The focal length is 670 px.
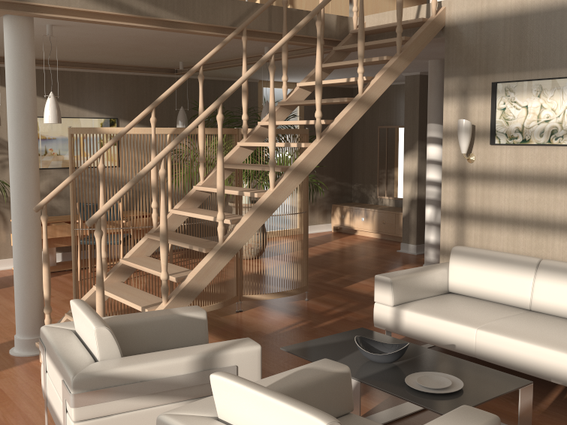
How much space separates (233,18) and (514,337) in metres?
3.32

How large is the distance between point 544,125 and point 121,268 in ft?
10.8

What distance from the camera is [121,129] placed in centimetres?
508

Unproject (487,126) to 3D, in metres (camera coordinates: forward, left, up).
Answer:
(5.28, -1.62, 0.68)

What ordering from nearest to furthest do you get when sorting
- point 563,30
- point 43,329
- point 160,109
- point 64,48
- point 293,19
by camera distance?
point 43,329
point 563,30
point 293,19
point 64,48
point 160,109

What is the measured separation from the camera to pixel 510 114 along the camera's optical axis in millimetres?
5097

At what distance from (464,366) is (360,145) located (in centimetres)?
765

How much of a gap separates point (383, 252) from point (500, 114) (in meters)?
4.10

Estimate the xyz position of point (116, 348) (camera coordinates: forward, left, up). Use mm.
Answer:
(3042, 762, -620)

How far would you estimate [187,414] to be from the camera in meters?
2.43

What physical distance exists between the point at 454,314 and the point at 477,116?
1773 mm

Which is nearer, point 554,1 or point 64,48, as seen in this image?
point 554,1

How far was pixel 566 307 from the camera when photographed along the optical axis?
433cm

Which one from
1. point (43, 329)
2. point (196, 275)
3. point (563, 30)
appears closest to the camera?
point (43, 329)

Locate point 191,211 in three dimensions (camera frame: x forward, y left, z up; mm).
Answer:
(4987, 691, 9)

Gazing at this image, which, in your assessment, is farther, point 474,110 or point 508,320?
point 474,110

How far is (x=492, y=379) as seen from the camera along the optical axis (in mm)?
3522

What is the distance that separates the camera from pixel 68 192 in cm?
831

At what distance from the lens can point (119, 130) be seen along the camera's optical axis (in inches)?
200

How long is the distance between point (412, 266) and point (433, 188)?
1.15m

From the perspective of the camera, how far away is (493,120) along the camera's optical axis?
5.21 meters

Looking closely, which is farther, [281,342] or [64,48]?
[64,48]

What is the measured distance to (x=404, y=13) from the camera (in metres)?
5.86
